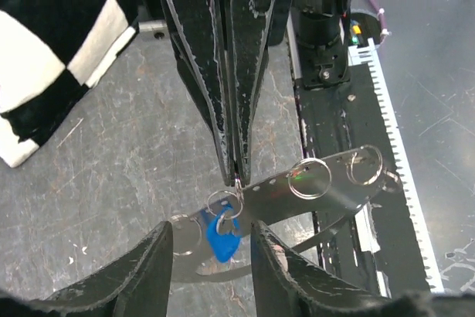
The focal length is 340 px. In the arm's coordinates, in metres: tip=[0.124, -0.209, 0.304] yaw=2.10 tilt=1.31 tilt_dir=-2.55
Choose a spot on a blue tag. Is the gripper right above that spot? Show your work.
Blue tag: pixel (224, 243)
Going straight down, the gripper lands at: (222, 241)
Error right in the picture ≈ 0.001 m
Error up in the picture ≈ -0.001 m
Picture right, in the arm's axes = (cos(yaw), sin(yaw)) = (cos(2.10), sin(2.10)) = (-0.505, 0.863)
Picture up, in the arm's axes = (-sin(yaw), cos(yaw)) = (-0.863, -0.505)
Move = error right × picture right + error up × picture up = 0.001 × (-0.505, 0.863) + (-0.001) × (-0.863, -0.505) = (0.000, 0.001) m
Target = tip + move = (0.124, -0.209) + (0.000, 0.001) = (0.124, -0.208) m
Distance to move = √(0.000² + 0.001²) = 0.001 m
Lined up (within 0.02 m)? 0.001 < 0.02, so yes
